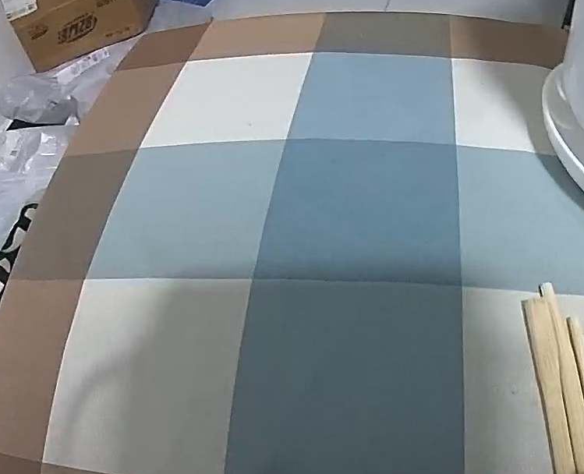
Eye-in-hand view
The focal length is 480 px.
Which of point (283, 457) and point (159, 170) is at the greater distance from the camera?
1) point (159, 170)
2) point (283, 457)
1
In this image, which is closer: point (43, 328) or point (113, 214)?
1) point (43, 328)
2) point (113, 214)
1
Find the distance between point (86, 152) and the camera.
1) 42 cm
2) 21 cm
2
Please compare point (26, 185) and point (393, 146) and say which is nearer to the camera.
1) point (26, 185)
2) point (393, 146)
2
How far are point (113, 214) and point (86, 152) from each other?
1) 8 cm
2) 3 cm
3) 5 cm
3
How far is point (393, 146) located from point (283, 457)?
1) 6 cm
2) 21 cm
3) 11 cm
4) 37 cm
3
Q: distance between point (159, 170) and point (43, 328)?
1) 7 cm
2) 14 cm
1
